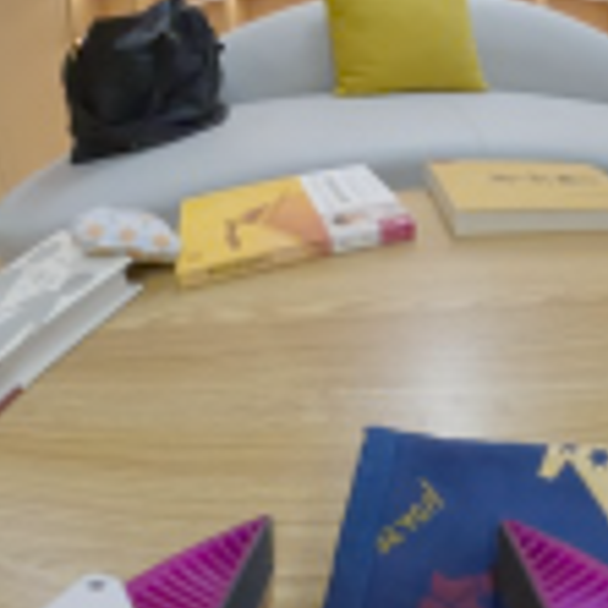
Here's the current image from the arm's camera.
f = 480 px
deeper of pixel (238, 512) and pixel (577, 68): Pixel (577, 68)
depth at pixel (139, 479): 23.9 centimeters
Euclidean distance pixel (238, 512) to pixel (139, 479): 6.3 centimeters
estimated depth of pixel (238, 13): 232.6 centimeters
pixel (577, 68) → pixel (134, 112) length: 119.9 centimeters
